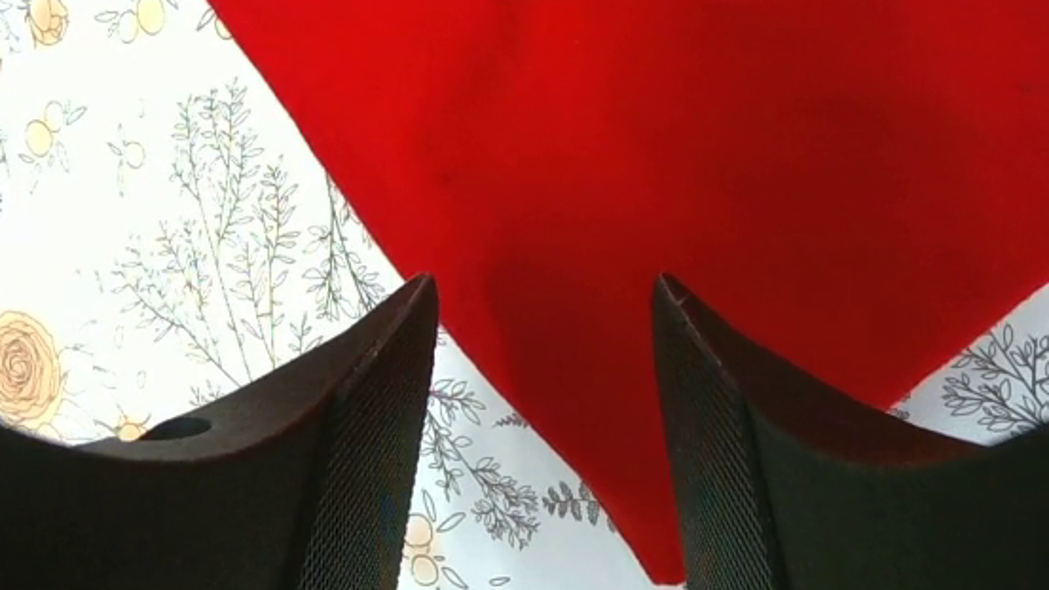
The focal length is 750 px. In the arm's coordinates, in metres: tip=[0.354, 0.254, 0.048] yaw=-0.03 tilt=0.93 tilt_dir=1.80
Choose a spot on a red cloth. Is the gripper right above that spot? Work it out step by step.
Red cloth: at (769, 18)
Going straight down, the gripper lands at: (578, 280)
Error right in the picture ≈ 0.042 m
Error up in the picture ≈ 0.057 m
Picture right, in the arm's axes = (cos(yaw), sin(yaw)) = (cos(-0.03), sin(-0.03)) = (1.000, -0.030)
Picture up, in the arm's axes = (-sin(yaw), cos(yaw)) = (0.030, 1.000)
Move = error right × picture right + error up × picture up = 0.042 × (1.000, -0.030) + 0.057 × (0.030, 1.000) = (0.044, 0.056) m
Target = tip + move = (0.354, 0.254) + (0.044, 0.056) = (0.398, 0.310) m
Distance to move = √(0.044² + 0.056²) = 0.071 m
Lined up (within 0.02 m)? 0.071 ≥ 0.02, so no
